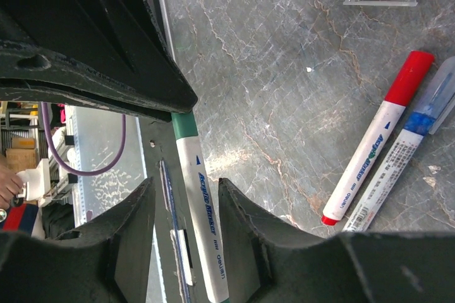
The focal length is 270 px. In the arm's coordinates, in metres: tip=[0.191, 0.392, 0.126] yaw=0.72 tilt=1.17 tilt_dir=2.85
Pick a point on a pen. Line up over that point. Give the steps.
Pen: at (417, 63)
Where the gripper would land: (300, 173)
Gap right in the image: about 0.078 m
Gap up in the image: about 0.067 m
Image right, in the arm's axes = (cos(yaw), sin(yaw)) = (cos(0.72), sin(0.72)) = (0.752, 0.659)
Image up, in the arm's axes = (-sin(yaw), cos(yaw)) = (-0.659, 0.752)
Move = gap right * image right + gap up * image up = 0.078 * (0.752, 0.659) + 0.067 * (-0.659, 0.752) = (0.015, 0.102) m
New position = tip + move = (0.191, 0.392) + (0.015, 0.102) = (0.206, 0.494) m
Length of the move = sqrt(0.015^2 + 0.102^2) = 0.103 m
Lined up before moving (within 0.02 m)? 0.103 >= 0.02, so no
